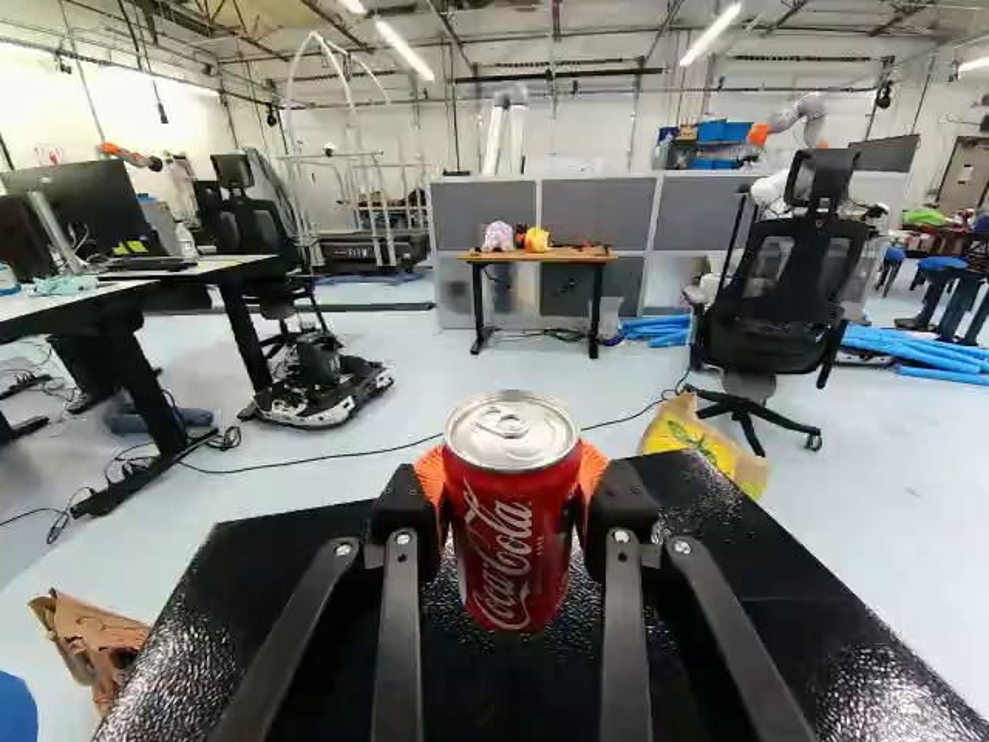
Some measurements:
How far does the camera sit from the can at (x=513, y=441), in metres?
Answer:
0.153
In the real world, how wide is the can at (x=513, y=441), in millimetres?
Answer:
49
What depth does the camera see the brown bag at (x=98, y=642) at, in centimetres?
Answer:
68.9
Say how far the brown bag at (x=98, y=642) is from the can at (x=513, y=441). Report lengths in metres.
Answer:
1.091
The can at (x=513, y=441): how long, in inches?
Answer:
4.7
